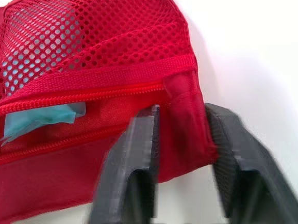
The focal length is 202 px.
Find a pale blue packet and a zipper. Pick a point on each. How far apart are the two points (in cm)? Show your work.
Pale blue packet: at (40, 121), depth ≈ 10.8 cm
Zipper: at (82, 97), depth ≈ 9.5 cm
Difference across the image ≈ 3.0 cm
Depth difference = 10.8 - 9.5 = 1.3 cm
Straight-line distance = √(difference across the image² + depth difference²) = √(3.0² + 1.3²) = 3.3 cm
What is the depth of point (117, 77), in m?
0.10
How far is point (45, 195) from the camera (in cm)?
10.3
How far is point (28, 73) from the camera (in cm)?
11.0
